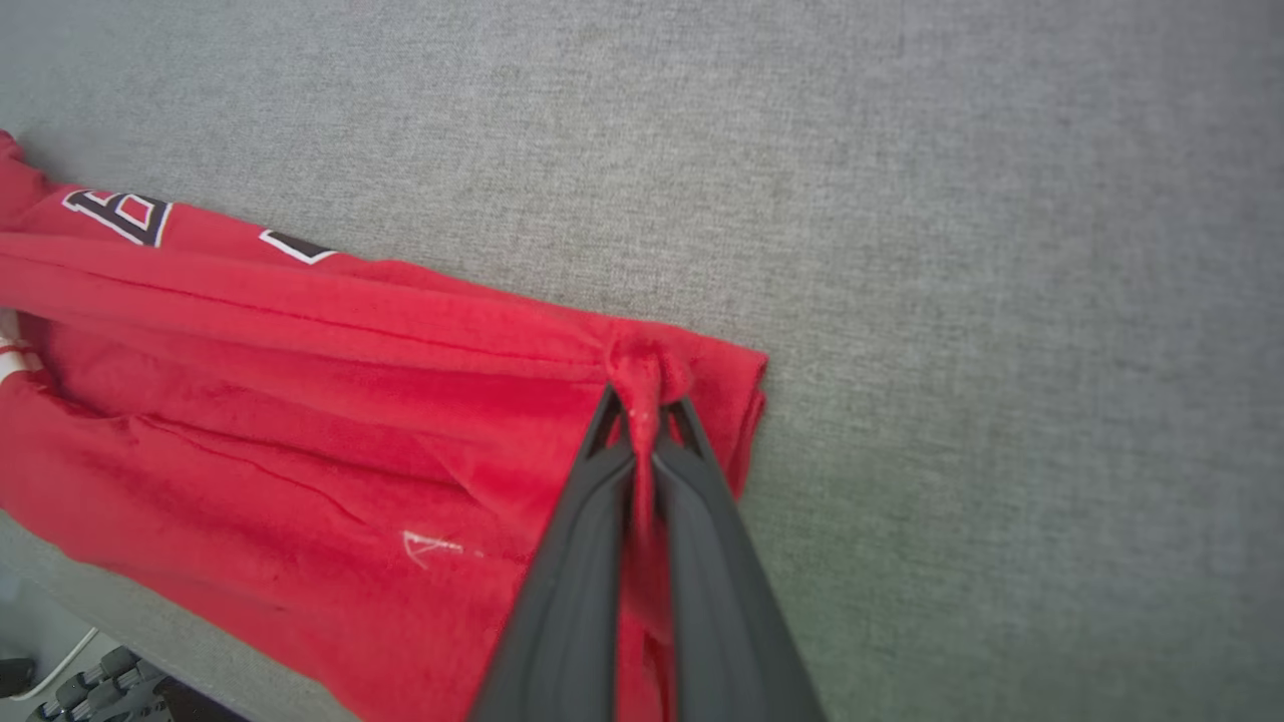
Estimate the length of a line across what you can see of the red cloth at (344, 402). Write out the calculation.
True size ~ 13.2 cm
Edge pixels: (270, 656), (386, 261)
Apparent size = sqrt((386 - 270)**2 + (656 - 261)**2) = 412 px
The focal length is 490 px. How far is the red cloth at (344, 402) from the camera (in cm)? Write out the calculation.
Distance = focal length * true size / apparent size = 490 * 13.2 / 412 = 15.7 cm
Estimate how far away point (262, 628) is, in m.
0.149
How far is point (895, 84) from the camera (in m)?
0.147
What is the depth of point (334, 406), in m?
0.153
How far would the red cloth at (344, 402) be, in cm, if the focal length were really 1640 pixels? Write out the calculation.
Distance = focal length * true size / apparent size = 1640 * 13.2 / 412 = 52.5 cm
